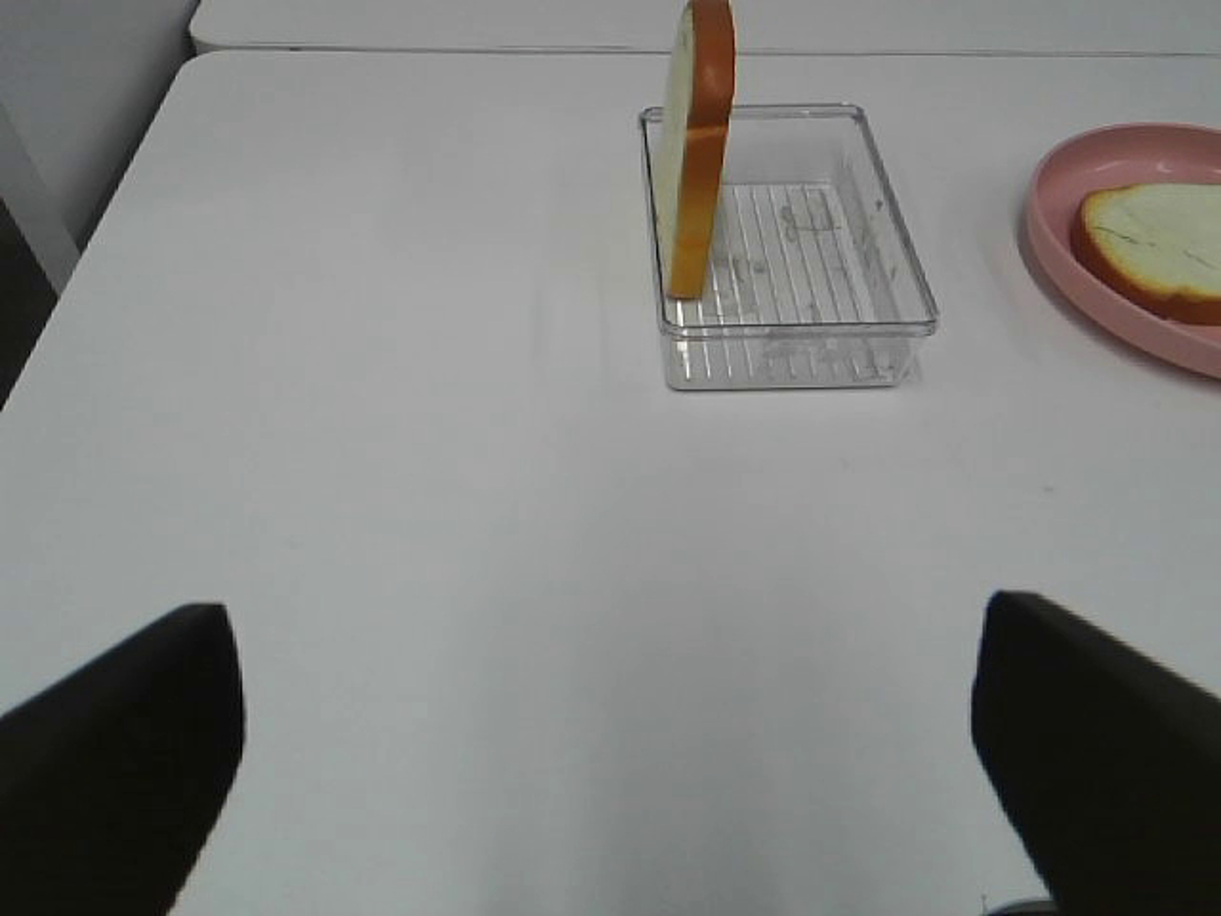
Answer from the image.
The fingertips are 24.3 cm off the tabletop.
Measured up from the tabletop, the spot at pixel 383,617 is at 0.0 cm.
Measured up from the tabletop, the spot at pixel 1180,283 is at 2.3 cm.
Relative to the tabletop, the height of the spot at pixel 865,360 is 1.9 cm.
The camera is 35.5 cm above the tabletop.
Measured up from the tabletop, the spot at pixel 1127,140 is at 2.2 cm.
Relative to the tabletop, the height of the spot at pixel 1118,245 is 2.3 cm.
